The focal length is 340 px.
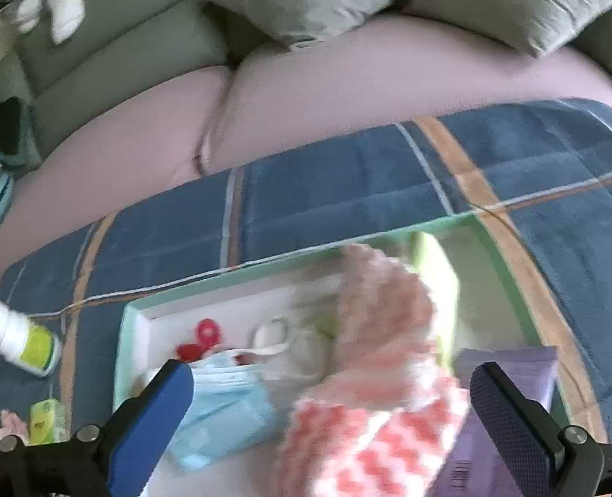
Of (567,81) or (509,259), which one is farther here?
(567,81)

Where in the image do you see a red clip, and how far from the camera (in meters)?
[193, 350], 0.221 meters

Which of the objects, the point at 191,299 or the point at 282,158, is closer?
the point at 191,299

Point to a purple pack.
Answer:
[496,457]

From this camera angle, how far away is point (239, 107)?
1.623ft

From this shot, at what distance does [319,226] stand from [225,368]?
5.58 inches

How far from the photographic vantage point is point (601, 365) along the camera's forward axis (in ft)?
0.472

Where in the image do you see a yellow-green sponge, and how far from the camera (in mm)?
(437, 273), 186 mm

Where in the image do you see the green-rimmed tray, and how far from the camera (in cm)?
(126, 344), 23.8 cm

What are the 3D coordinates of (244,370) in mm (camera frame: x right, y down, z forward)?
(-39, 76, 198)

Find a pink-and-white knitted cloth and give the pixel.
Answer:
(377,419)

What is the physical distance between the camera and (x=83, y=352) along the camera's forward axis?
0.277 meters

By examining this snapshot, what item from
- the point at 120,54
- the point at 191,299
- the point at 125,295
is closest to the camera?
the point at 191,299

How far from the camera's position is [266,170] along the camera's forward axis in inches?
14.03

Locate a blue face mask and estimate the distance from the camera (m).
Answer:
[225,408], 0.184 m

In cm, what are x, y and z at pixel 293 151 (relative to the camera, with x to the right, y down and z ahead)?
(-1.5, -11.0, 37.0)

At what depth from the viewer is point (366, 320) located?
0.626 ft

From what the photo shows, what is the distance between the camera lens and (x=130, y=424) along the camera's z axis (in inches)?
2.68

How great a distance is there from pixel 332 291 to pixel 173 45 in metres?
0.855

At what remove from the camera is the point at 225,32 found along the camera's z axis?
75.0 cm

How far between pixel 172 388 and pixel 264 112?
1.444 feet

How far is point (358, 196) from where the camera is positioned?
0.292m

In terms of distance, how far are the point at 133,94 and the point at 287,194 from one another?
77.0 centimetres
